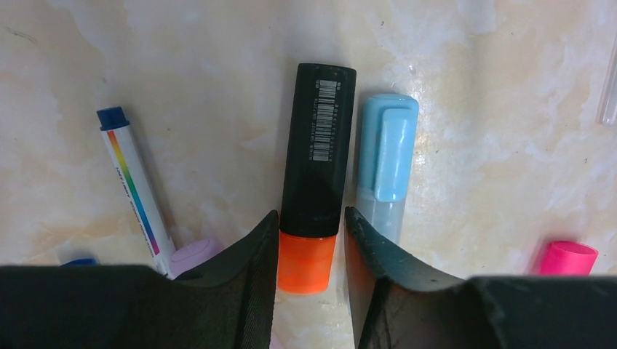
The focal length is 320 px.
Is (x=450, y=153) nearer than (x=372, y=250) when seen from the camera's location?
No

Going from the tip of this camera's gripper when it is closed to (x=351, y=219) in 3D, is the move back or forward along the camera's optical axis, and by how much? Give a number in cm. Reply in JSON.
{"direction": "back", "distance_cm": 2.5}

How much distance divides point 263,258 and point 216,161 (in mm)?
60

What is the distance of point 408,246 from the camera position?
0.17 meters

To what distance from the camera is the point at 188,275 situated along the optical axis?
0.246ft

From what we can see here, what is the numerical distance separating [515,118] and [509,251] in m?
0.08

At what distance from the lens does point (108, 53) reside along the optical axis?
0.391 feet

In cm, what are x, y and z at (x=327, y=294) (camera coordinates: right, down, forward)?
(0.8, 6.6, 17.3)

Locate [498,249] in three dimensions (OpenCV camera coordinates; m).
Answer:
(0.106, 0.043, 0.180)

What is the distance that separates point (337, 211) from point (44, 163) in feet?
0.41

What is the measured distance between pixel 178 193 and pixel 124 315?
117 mm

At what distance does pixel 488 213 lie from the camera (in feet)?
0.56

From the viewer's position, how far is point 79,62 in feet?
0.39

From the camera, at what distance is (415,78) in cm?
14.0

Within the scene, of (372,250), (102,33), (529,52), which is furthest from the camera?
(529,52)

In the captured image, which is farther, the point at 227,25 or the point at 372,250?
the point at 227,25

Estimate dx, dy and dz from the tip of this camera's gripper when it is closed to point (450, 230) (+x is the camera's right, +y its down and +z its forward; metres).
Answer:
(0.074, 0.011, 0.021)

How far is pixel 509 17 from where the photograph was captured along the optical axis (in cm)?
13.6

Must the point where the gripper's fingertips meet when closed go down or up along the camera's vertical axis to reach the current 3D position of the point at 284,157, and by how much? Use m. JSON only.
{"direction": "up", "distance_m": 0.027}

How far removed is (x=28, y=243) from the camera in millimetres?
139

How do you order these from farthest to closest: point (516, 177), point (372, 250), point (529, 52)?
point (516, 177), point (529, 52), point (372, 250)

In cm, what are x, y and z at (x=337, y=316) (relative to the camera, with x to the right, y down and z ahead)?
(1.4, 8.2, 18.0)

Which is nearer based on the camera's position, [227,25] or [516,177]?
[227,25]

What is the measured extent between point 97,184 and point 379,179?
12.2 centimetres

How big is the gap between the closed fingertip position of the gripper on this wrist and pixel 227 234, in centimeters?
4.3

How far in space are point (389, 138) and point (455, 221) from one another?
2.82 inches

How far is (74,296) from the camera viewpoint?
33 millimetres
